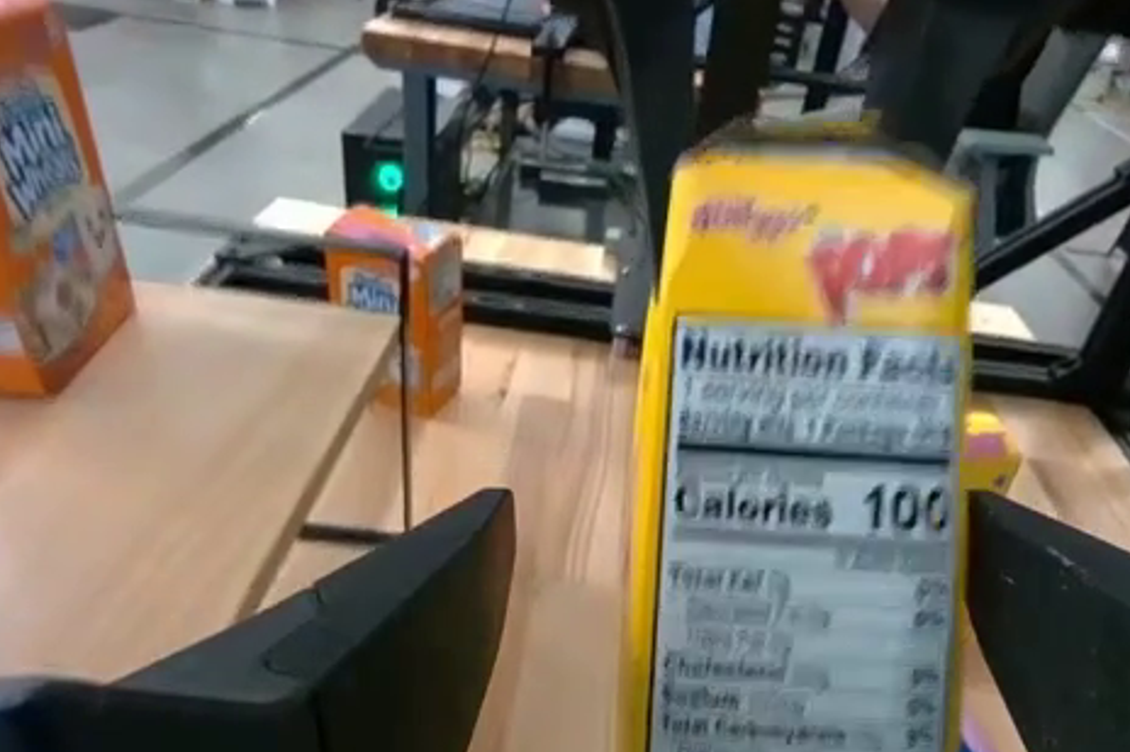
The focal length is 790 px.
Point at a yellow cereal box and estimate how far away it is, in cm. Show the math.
Location: (790, 721)
Endpoints: (639, 471), (960, 481)
Span in the image = √((960 - 639)² + (481 - 471)²) = 321 px
Physical span ≈ 3.8 cm
Distance = focal length × physical span / span in the image = 790 × 3.8 / 321 = 9.4 cm
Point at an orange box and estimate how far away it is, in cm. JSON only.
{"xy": [10, 285], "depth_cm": 24.7}
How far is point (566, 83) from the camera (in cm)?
158.2
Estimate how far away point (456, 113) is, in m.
1.925
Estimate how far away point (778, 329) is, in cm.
9.4
